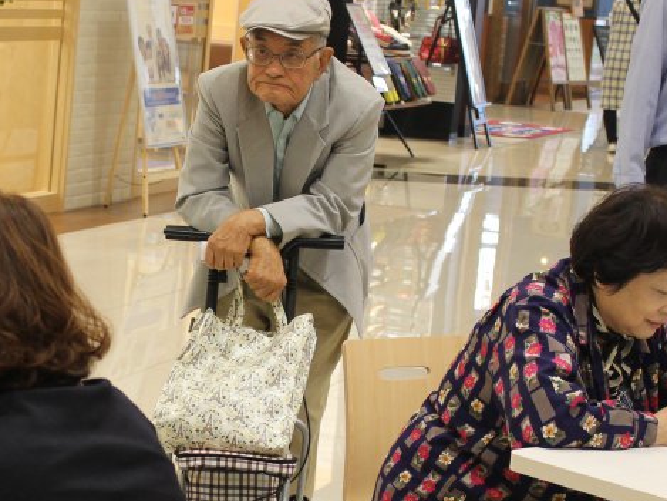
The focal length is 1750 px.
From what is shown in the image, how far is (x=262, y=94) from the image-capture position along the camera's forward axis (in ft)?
14.1

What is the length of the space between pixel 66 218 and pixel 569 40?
1243cm

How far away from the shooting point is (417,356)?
405 cm

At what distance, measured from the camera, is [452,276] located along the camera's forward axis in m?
9.58

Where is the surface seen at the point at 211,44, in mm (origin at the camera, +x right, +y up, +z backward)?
(-880, 1472, -12613)

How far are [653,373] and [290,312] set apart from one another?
958 millimetres

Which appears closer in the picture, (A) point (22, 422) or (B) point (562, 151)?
(A) point (22, 422)

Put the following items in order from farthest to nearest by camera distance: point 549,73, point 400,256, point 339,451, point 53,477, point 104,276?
point 549,73
point 400,256
point 104,276
point 339,451
point 53,477

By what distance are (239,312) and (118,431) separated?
217 centimetres

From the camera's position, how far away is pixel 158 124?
35.4 feet

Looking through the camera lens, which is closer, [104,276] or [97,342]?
[97,342]

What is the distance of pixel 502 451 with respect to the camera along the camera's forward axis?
358 cm

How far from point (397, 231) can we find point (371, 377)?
705 cm

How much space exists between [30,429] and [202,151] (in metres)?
2.54

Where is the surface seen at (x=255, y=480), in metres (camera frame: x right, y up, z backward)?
(-0.18, -0.52, -3.92)

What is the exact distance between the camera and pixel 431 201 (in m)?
12.5

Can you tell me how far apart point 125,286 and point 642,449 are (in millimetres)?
5151

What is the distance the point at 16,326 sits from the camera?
196cm

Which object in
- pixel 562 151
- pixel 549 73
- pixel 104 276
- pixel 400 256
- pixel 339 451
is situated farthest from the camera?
pixel 549 73

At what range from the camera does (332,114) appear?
437 cm

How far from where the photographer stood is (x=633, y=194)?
3434 mm

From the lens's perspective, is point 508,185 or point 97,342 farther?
point 508,185

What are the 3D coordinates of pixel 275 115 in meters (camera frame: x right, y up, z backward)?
(-0.15, 0.34, -4.42)
